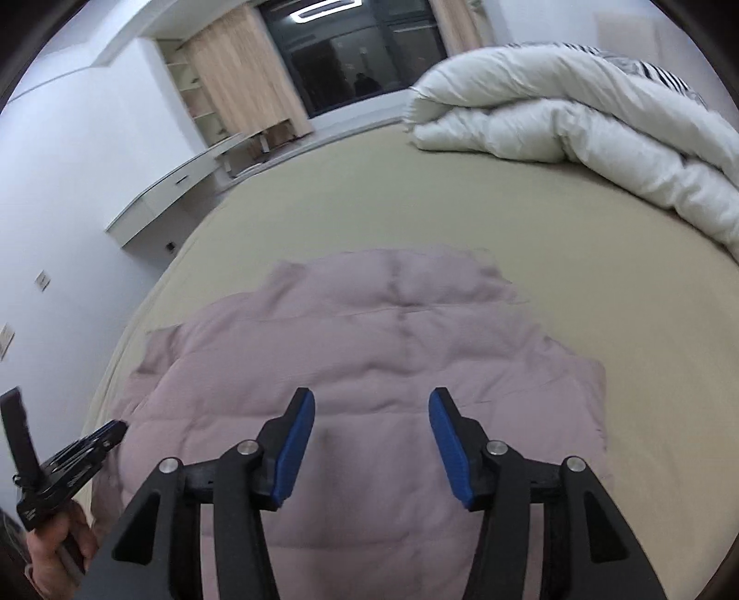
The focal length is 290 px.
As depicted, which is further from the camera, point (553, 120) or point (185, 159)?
point (185, 159)

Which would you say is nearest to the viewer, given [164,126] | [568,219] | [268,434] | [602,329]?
[268,434]

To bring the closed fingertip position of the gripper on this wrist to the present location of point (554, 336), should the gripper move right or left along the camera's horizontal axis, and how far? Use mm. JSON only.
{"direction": "right", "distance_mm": 175}

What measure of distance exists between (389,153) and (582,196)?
1.931 feet

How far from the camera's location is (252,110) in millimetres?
2093

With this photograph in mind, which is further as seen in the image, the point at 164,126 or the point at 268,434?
the point at 164,126

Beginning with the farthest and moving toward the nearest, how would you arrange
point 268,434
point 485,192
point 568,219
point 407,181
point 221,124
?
point 221,124 → point 407,181 → point 485,192 → point 568,219 → point 268,434

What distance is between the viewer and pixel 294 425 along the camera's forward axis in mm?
90

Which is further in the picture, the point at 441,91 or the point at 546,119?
the point at 441,91

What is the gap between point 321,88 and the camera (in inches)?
87.64

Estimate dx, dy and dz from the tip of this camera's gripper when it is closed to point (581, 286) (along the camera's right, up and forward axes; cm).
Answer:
(24.1, 7.5, 12.7)

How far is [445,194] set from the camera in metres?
0.487

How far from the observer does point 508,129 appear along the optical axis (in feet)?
1.502

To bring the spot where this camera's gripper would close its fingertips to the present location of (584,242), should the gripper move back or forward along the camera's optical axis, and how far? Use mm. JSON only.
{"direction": "forward", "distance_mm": 171}

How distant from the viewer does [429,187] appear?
0.525 metres

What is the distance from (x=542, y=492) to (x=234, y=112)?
10.681 ft

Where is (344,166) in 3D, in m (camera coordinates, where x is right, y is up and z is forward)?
(-0.078, 0.488, 0.807)

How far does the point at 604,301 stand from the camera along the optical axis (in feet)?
0.751

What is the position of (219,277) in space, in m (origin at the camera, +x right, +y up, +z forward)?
(-0.321, 0.091, 0.547)

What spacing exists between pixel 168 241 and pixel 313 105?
2.020 metres

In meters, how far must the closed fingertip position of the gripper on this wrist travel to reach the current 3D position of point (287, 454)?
0.059

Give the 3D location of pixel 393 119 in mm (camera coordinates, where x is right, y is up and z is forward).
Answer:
(185, 1496, 1729)

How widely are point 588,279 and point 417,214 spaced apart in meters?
0.296

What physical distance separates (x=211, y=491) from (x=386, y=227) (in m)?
0.451

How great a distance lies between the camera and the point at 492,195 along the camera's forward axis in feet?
1.434

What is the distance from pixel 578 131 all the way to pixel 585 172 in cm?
13.3

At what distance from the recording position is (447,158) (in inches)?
24.47
